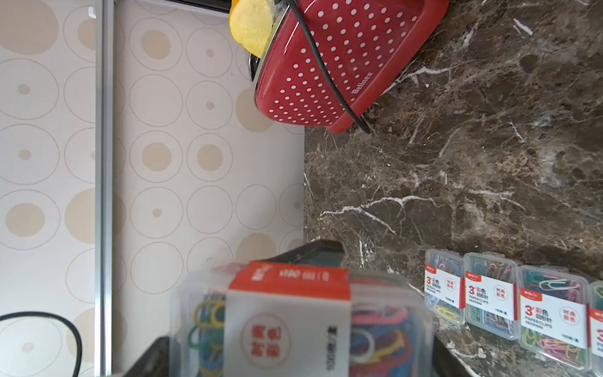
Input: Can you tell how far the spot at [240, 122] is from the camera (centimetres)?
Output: 72.8 centimetres.
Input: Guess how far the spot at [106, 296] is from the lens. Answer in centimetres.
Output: 60.5 centimetres.
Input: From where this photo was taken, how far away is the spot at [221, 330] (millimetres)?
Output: 82 millimetres.
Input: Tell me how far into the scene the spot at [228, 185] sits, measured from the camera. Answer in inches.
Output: 28.6 inches.
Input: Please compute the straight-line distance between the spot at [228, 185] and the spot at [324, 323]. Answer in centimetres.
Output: 67.1 centimetres.
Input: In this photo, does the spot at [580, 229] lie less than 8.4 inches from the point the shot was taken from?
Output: No.
